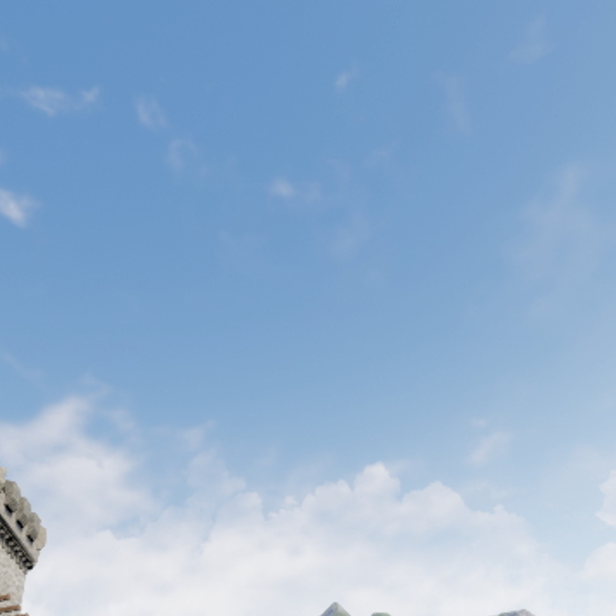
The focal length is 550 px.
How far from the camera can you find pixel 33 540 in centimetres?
4287

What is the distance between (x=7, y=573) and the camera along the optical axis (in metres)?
38.9

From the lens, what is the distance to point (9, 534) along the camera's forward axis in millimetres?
39086

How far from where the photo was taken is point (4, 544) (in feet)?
127

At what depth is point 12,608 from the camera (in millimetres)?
36799
